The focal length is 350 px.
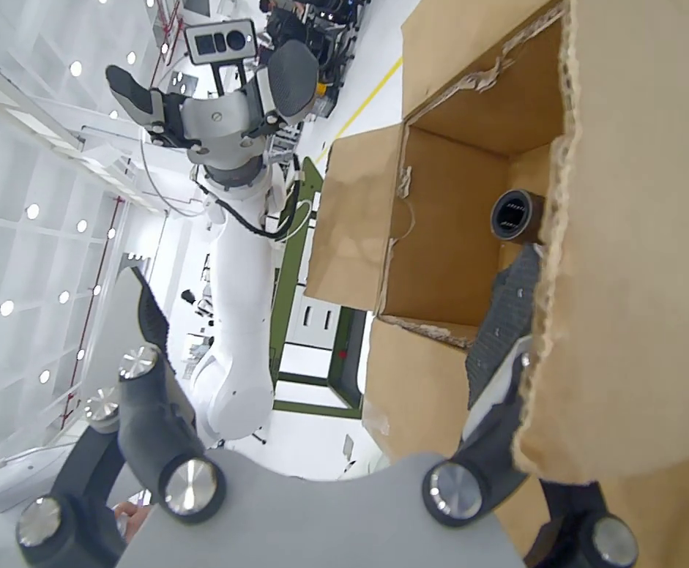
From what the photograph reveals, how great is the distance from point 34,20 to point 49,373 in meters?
5.301

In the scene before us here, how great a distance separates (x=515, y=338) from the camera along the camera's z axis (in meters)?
0.082

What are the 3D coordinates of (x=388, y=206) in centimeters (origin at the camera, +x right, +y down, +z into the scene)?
(5.1, -9.3, 41.5)

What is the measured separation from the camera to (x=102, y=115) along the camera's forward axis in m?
5.124

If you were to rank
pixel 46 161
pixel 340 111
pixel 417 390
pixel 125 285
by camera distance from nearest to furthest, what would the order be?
1. pixel 125 285
2. pixel 417 390
3. pixel 340 111
4. pixel 46 161

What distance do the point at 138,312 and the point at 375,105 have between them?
286.4cm

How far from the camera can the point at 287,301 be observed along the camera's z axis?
0.945m

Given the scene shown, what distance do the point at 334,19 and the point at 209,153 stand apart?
13.315 feet

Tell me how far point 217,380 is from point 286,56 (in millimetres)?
419

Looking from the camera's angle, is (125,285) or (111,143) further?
(111,143)

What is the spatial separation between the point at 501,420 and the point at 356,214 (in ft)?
1.293

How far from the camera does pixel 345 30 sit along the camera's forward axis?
3.448 meters

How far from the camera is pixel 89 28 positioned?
4690mm

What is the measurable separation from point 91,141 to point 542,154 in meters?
6.908

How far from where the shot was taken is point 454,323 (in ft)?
1.438

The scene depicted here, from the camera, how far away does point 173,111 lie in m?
0.268

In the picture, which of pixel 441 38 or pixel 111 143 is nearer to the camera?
pixel 441 38

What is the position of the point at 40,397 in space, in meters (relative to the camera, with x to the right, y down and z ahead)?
(-4.962, 1.879, 5.550)

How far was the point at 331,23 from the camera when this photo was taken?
3.387m

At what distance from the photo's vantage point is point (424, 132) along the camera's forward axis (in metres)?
0.404

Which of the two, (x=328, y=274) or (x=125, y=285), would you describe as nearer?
(x=125, y=285)

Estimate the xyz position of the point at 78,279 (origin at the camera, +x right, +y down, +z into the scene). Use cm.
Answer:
(-486.4, -5.6, 616.2)

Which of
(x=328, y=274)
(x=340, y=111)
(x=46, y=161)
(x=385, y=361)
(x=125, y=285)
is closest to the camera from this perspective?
(x=125, y=285)
